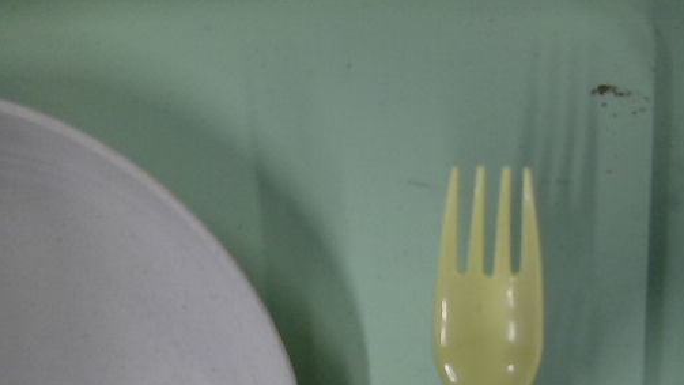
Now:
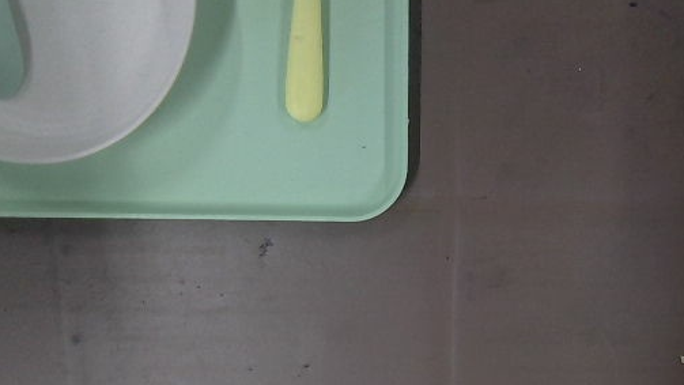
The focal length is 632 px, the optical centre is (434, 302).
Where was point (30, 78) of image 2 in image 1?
out of view
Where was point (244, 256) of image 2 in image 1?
out of view
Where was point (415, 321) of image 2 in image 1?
out of view
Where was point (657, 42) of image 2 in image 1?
out of view
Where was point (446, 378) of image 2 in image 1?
out of view
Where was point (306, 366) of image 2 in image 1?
out of view
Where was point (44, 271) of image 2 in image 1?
out of view
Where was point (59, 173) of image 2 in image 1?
out of view
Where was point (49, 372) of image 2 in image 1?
out of view
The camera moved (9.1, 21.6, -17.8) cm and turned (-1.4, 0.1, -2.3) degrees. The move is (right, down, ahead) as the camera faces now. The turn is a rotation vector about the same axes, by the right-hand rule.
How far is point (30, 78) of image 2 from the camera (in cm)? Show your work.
Same point in image 1: out of view, so can't triangulate
Depth ≈ 37.4 cm
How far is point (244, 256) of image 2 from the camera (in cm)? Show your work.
Same point in image 1: out of view, so can't triangulate
Depth ≈ 40.4 cm
